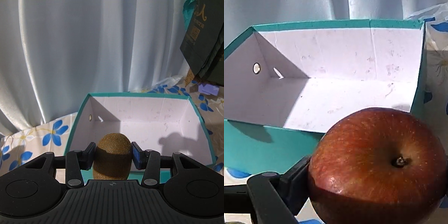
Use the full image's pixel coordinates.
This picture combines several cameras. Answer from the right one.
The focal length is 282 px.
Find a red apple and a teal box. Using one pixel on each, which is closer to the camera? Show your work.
Red apple: at (377, 171), depth ≈ 10.2 cm
Teal box: at (249, 145), depth ≈ 27.3 cm
Compare the depths: 10.2 < 27.3
Closer to the camera: red apple
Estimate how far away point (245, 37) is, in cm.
41.7
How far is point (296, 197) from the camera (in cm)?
10.2
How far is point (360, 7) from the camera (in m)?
0.563
